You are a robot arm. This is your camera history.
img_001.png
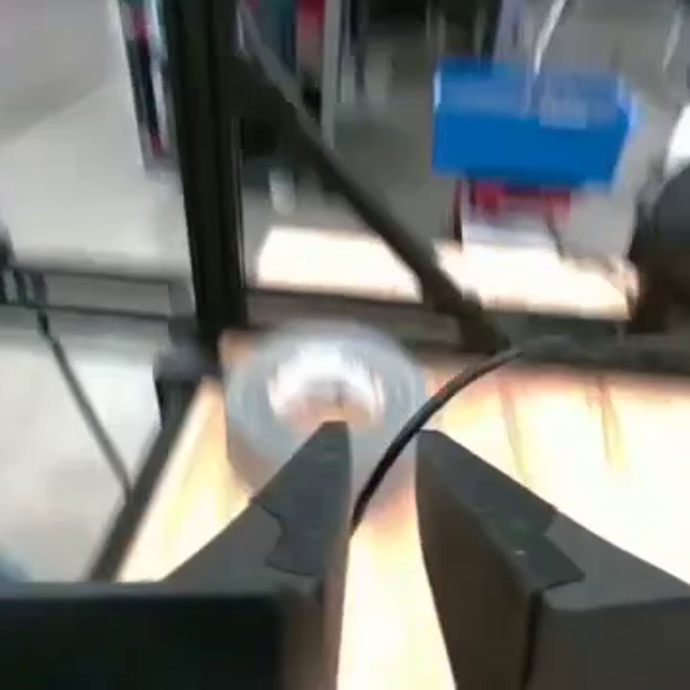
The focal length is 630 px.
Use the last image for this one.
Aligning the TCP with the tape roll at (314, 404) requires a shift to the left.
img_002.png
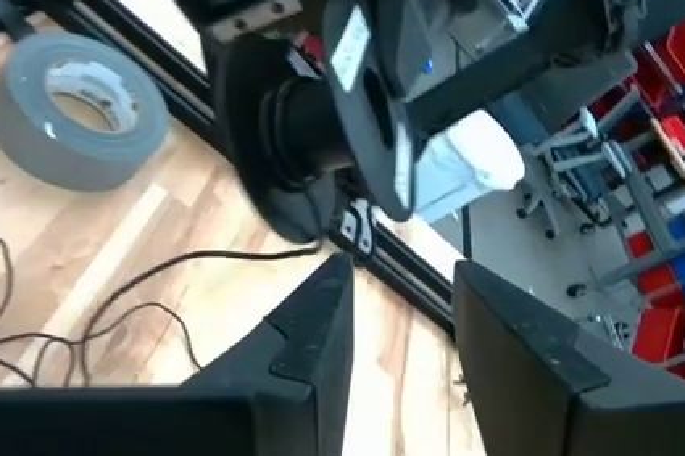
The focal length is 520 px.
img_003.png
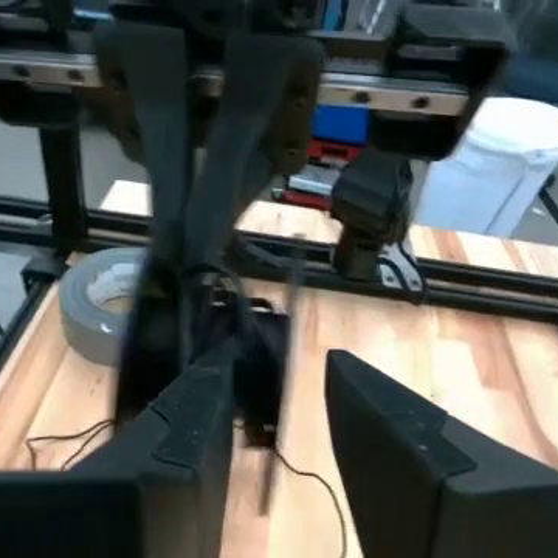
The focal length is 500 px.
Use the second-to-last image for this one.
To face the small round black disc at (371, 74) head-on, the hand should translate 0.6 cm left and 3.1 cm up.
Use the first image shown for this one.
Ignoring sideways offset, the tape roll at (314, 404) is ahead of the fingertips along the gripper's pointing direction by 30.6 cm.
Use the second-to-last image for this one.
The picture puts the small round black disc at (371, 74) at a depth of 17.0 cm.
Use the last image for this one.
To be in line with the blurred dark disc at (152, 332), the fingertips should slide 3.3 cm left.
